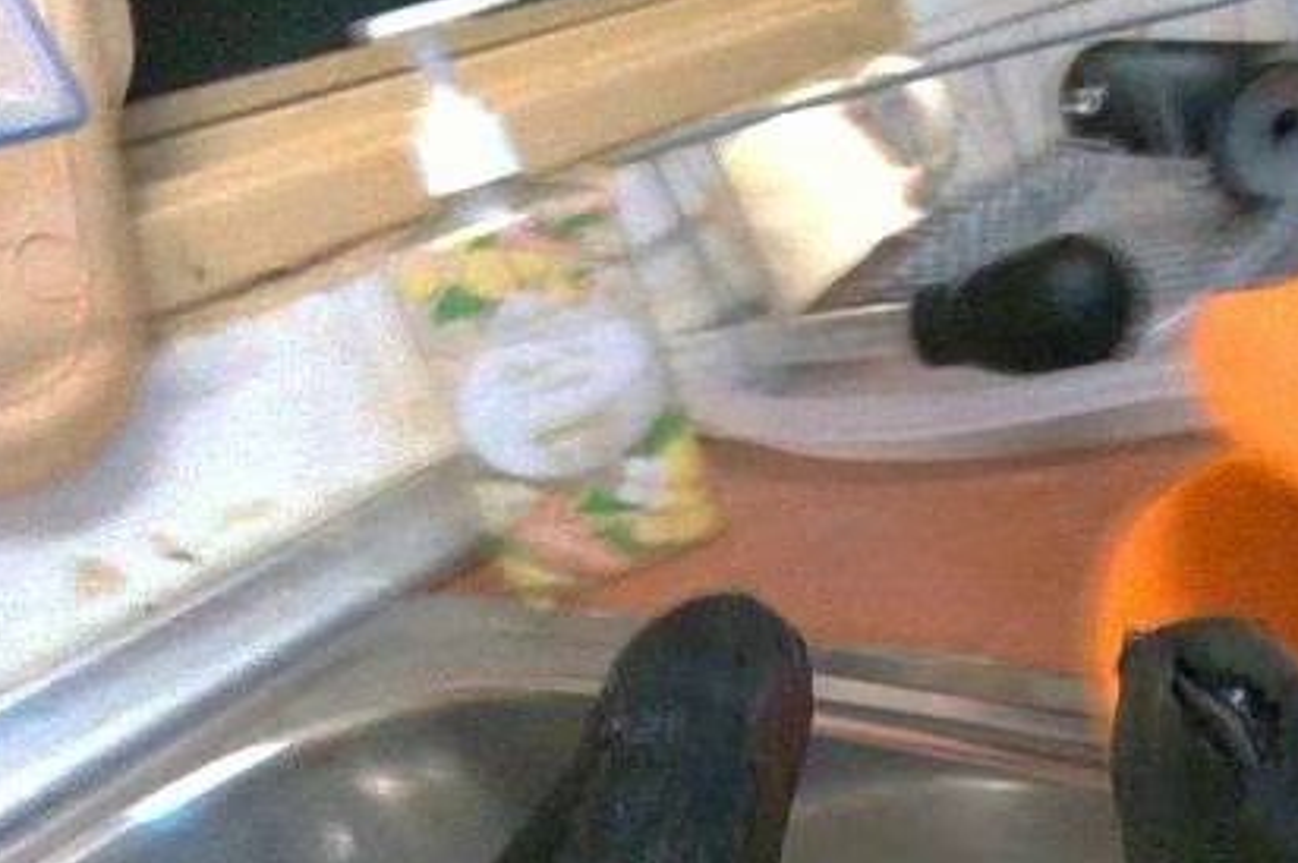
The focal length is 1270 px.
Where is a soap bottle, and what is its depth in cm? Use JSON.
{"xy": [511, 285], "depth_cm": 38.5}
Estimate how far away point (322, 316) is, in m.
0.471
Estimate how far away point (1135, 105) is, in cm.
59.3
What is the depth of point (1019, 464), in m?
0.410
